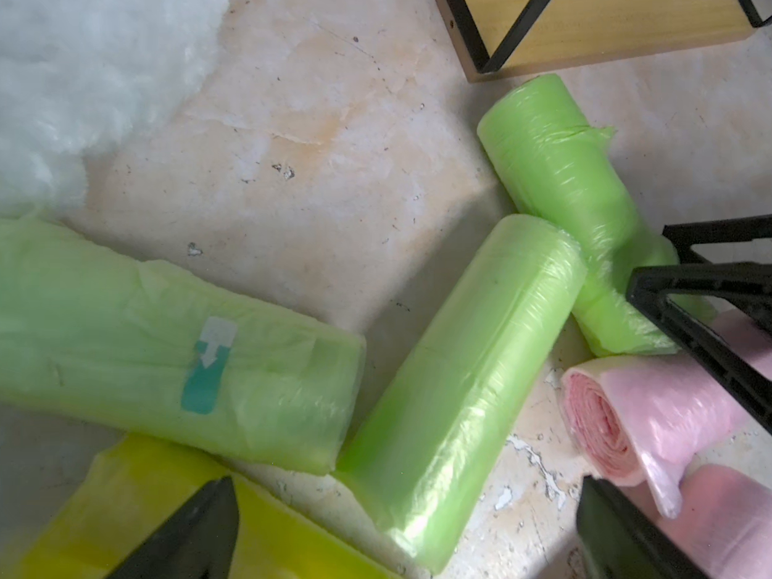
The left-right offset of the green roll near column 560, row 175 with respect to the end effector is 2.7 inches right.
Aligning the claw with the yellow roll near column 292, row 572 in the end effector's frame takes 1.5 inches left and 1.9 inches down.
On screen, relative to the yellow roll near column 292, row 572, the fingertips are higher.
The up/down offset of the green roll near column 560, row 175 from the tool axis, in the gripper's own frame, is 1.4 inches up.
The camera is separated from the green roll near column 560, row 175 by 7.8 inches.
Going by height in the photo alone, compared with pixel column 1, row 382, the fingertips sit lower.
